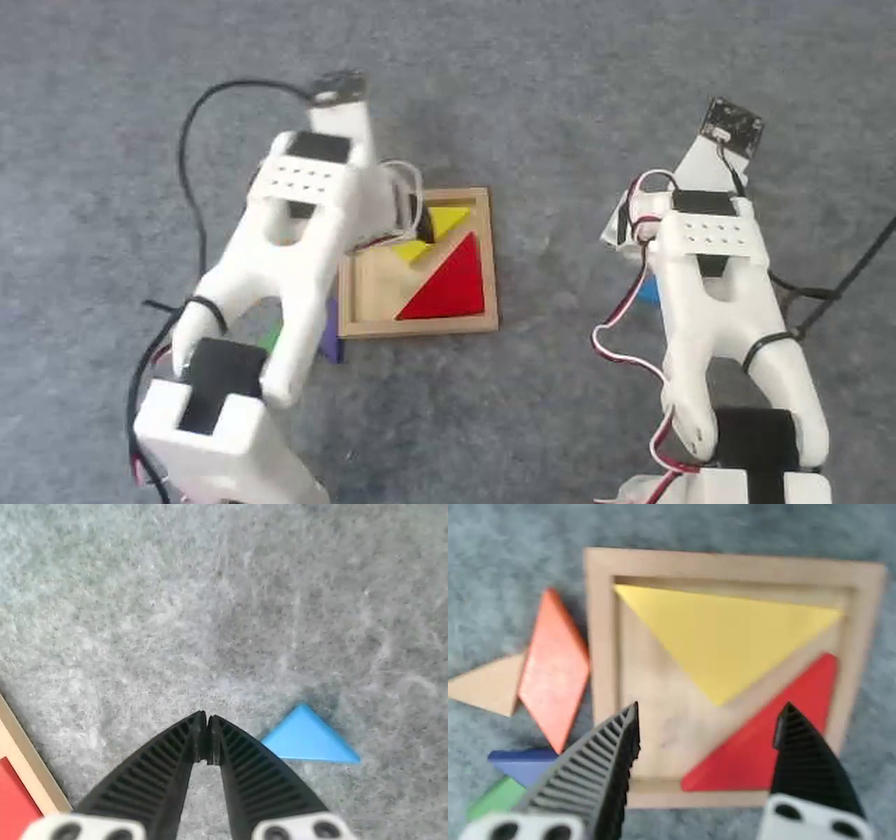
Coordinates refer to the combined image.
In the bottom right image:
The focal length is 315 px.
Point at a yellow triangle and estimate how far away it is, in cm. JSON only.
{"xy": [728, 637], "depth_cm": 13.7}
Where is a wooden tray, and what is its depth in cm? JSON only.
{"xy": [728, 563], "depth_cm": 12.6}
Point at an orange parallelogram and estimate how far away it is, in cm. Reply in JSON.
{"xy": [553, 668], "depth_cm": 13.5}
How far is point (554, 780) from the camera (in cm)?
8.5
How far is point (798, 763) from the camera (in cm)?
9.0
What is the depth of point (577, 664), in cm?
13.4
